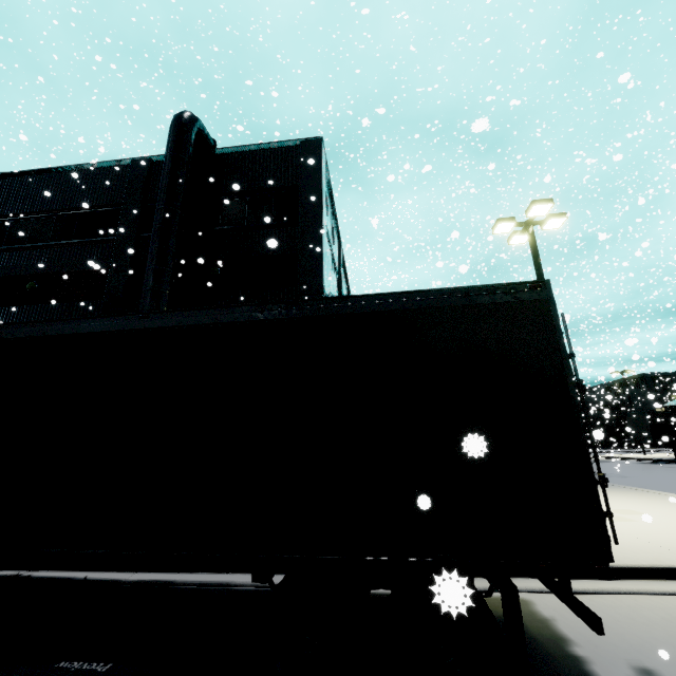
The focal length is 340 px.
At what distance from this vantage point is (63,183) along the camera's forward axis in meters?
16.0

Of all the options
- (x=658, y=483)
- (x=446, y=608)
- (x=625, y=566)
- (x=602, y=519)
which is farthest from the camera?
(x=658, y=483)

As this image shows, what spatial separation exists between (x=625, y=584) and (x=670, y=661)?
207 centimetres

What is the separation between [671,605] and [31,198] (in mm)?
24608

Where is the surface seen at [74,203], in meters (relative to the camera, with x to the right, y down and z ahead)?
(-12.16, -6.21, 15.59)

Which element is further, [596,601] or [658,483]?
[658,483]

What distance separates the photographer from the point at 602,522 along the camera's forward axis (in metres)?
3.04

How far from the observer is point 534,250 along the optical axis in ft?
40.2

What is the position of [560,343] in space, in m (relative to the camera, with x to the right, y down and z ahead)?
(2.33, 0.06, 3.54)

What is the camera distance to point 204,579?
596 cm

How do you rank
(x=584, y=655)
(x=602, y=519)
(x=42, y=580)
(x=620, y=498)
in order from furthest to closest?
(x=620, y=498)
(x=42, y=580)
(x=584, y=655)
(x=602, y=519)

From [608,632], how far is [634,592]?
154cm

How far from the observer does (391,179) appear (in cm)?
428

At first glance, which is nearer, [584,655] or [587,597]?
[584,655]

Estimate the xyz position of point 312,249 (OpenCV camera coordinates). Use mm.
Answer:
(-1013, -3451, 13227)

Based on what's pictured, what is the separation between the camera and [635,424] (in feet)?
104

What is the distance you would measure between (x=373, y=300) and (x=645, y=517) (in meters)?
8.06

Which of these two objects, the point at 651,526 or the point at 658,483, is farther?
the point at 658,483

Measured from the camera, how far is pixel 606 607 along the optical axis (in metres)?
4.80

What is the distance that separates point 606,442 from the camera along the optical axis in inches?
2594

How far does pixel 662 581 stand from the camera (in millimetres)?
5457

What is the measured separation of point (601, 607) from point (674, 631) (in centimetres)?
78

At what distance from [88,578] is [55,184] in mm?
17717
